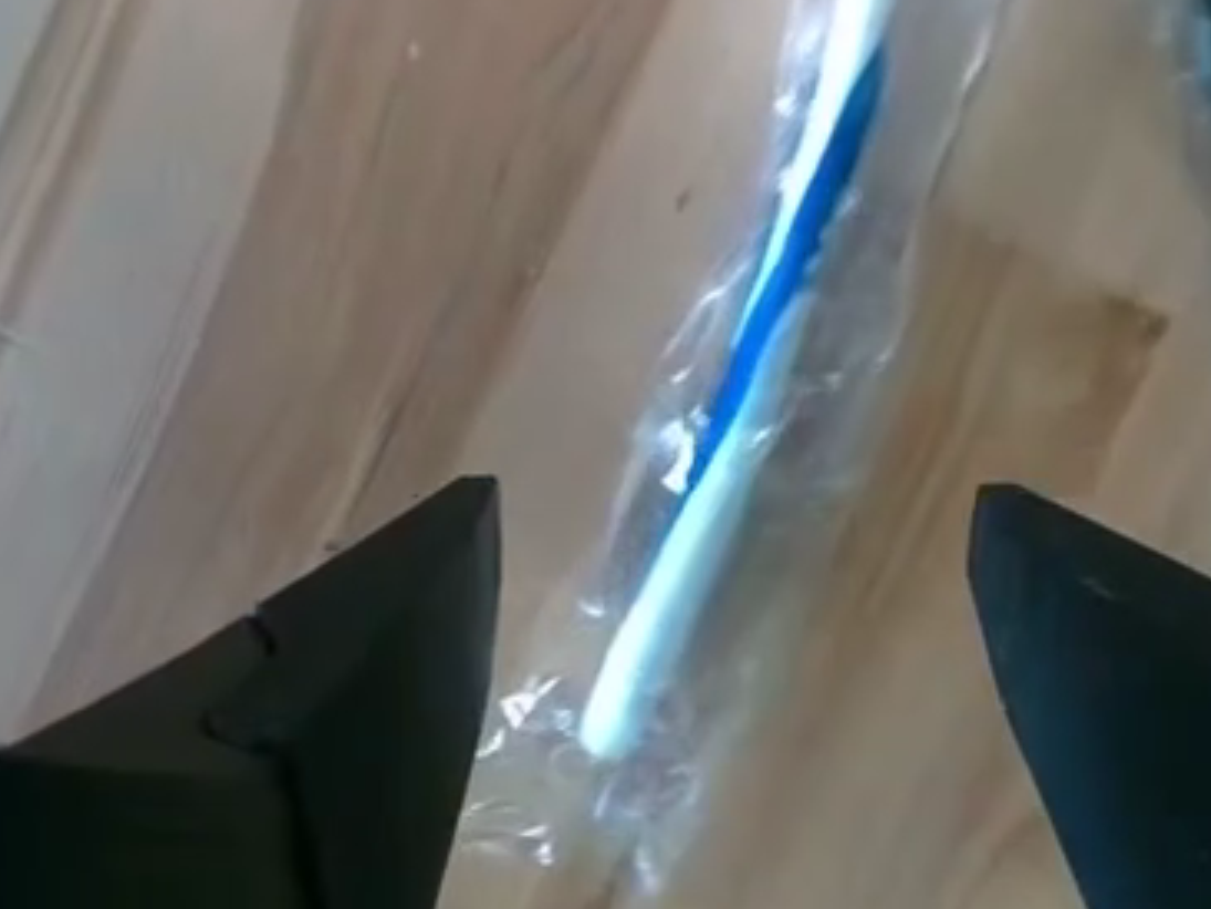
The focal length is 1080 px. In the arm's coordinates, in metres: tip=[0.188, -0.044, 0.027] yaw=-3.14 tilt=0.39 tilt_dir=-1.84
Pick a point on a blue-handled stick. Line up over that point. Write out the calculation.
Blue-handled stick: at (754, 386)
Spot straight below the gripper: (688, 514)
Offset right in the image ≈ 0.008 m
Offset up in the image ≈ 0.017 m
Image right, in the arm's axes = (cos(yaw), sin(yaw)) = (cos(-3.14), sin(-3.14)) = (-1.000, -0.002)
Image up, in the arm's axes = (-sin(yaw), cos(yaw)) = (0.002, -1.000)
Move = offset right × image right + offset up × image up = 0.008 × (-1.000, -0.002) + 0.017 × (0.002, -1.000) = (-0.008, -0.017) m
Target = tip + move = (0.188, -0.044) + (-0.008, -0.017) = (0.180, -0.061) m
Length of the move = √((-0.008)² + (-0.017)²) = 0.019 m
Lined up before moving (within 0.02 m)? 0.019 < 0.02, so yes
